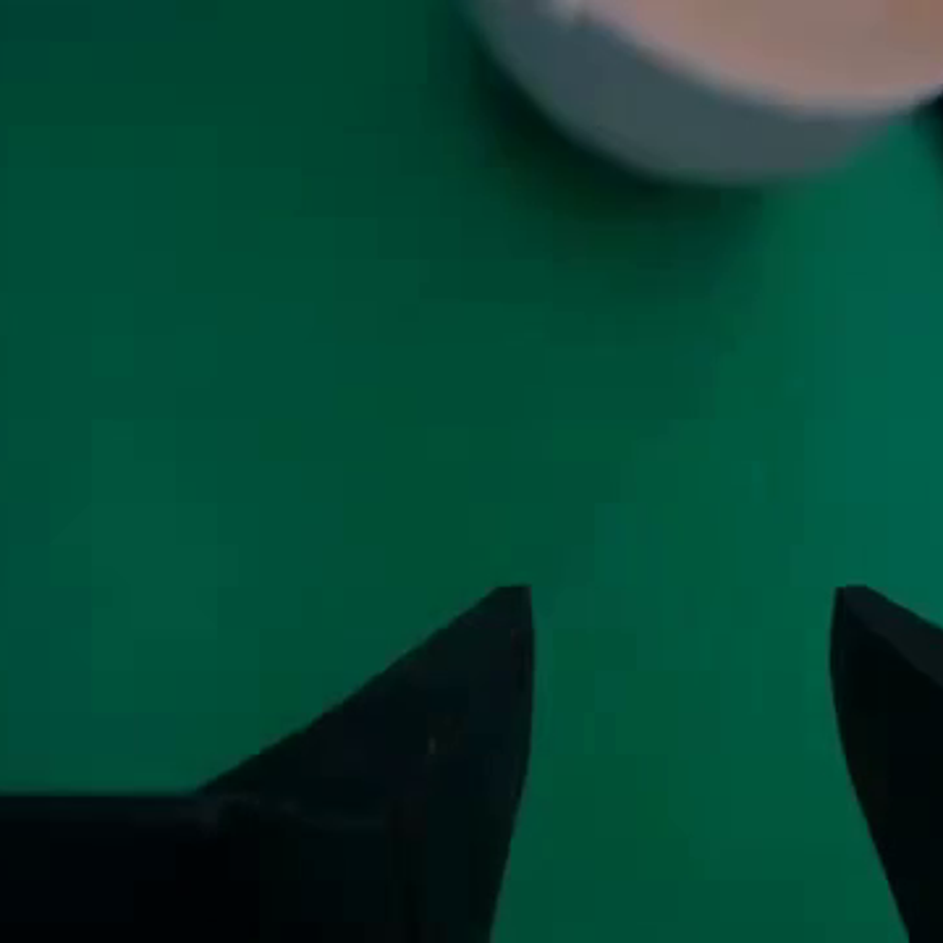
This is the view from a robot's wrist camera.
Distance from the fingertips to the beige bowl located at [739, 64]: 6.7 inches.
